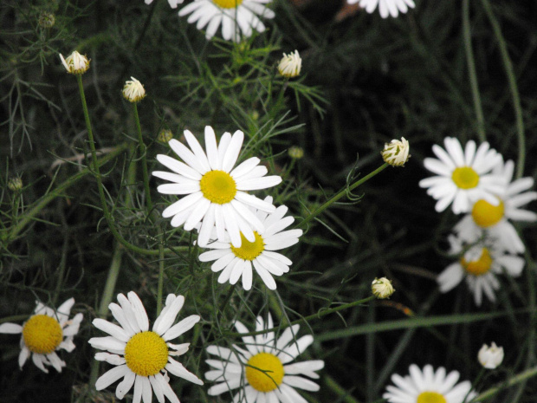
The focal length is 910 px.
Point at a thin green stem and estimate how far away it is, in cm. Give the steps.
Pixel: (144, 159)
Endpoints: (135, 102), (150, 211)
Span in pixels = √((150 - 135)² + (211 - 102)²) = 110 px
True span ≈ 3.6 cm
Distance = focal length × true span / span in pixels = 910 × 3.6 / 110 = 29.8 cm
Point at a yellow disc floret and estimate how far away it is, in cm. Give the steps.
Pixel: (146, 354)
Endpoints: (139, 374), (153, 332)
Span in pixels = √((153 - 139)² + (374 - 332)²) = 44 px
True span ≈ 1.4 cm
Distance = focal length × true span / span in pixels = 910 × 1.4 / 44 = 29.0 cm
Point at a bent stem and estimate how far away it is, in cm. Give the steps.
Pixel: (340, 195)
Endpoints: (294, 227), (387, 163)
Span in pixels = √((387 - 294)² + (227 - 163)²) = 113 px
True span ≈ 3.5 cm
Distance = focal length × true span / span in pixels = 910 × 3.5 / 113 = 28.2 cm
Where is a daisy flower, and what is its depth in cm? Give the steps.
Pixel: (215, 187)
Endpoints: (170, 140), (257, 231)
Span in pixels = √((257 - 170)² + (231 - 140)²) = 126 px
True span ≈ 4.0 cm
Distance = focal length × true span / span in pixels = 910 × 4.0 / 126 = 28.9 cm
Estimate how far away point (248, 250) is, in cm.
29.6
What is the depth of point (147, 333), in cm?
29.4
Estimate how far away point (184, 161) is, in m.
0.297
